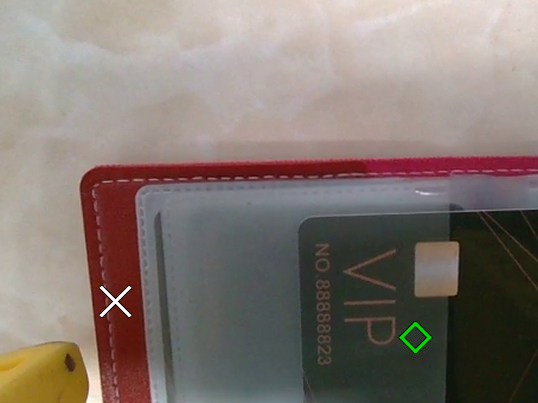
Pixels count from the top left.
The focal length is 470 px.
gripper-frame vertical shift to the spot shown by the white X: Up by 9 millimetres
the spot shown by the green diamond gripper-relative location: Right by 20 millimetres, up by 5 millimetres, forward by 4 millimetres
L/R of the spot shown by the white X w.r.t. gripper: Left
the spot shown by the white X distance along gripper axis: 10 millimetres
